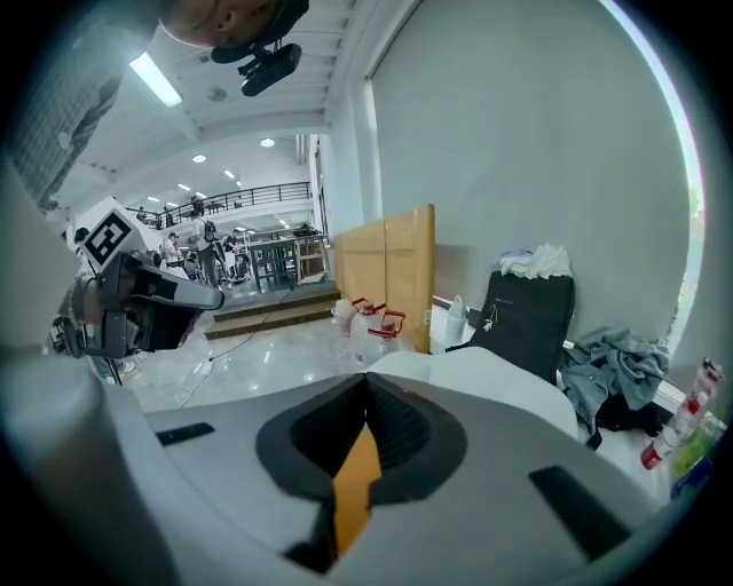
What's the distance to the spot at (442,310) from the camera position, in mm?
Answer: 1021 mm
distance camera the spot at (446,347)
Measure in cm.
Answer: 71.7 cm
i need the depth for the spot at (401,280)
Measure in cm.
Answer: 93.3 cm
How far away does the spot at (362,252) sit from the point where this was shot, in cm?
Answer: 145.3 cm
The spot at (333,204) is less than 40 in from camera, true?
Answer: no
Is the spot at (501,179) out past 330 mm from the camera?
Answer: yes
